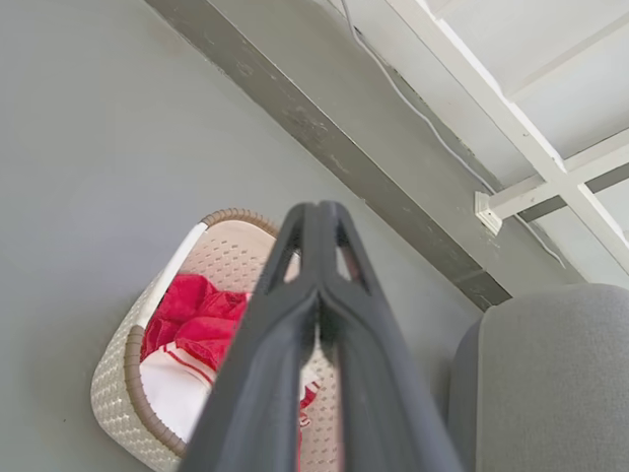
Of point (444,7) and point (408,169), the one in front from the camera's view is point (444,7).
The distance from the camera to point (618,228) is 97.3 cm.
Looking at point (604,110) and point (129,269), the camera sits closer to point (129,269).
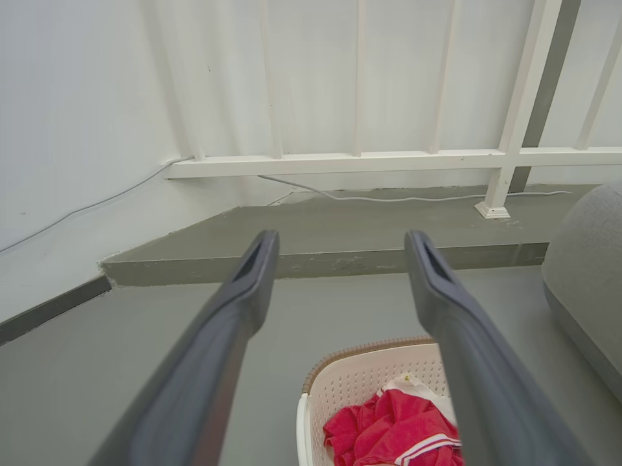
Of point (131,230) and point (115,54), the one in front from the camera's view is point (115,54).
The distance from the camera to point (545,304) is 66.5 cm.
Looking at point (194,265) and point (440,314), the camera sits closer to point (440,314).
